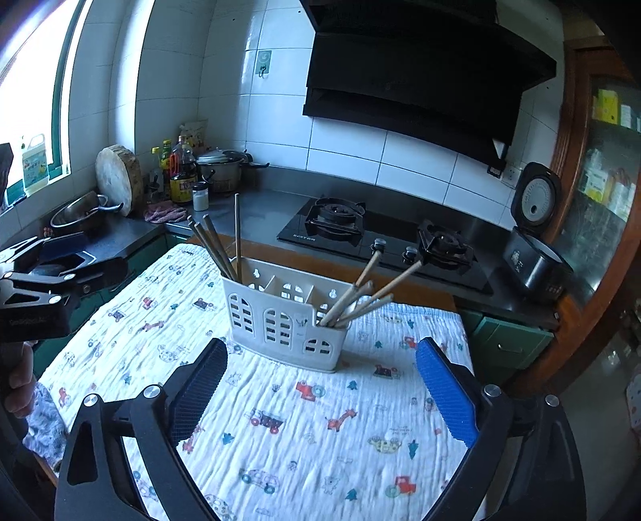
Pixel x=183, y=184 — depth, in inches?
33 inches
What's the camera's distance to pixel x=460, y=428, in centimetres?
6 centimetres
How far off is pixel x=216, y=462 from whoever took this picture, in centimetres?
23 centimetres
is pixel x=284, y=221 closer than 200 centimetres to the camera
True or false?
true
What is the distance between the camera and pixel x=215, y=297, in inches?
19 inches
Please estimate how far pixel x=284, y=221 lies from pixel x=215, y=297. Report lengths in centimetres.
46 centimetres
